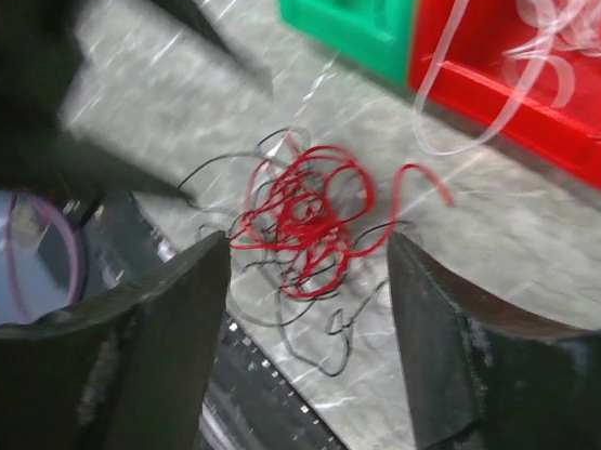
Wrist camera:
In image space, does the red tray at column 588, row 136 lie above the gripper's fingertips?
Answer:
yes
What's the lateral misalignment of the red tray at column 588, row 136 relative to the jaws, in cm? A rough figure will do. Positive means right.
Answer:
12
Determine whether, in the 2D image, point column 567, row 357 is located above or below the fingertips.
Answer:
below
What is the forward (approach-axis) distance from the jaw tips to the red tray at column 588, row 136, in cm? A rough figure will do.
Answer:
6
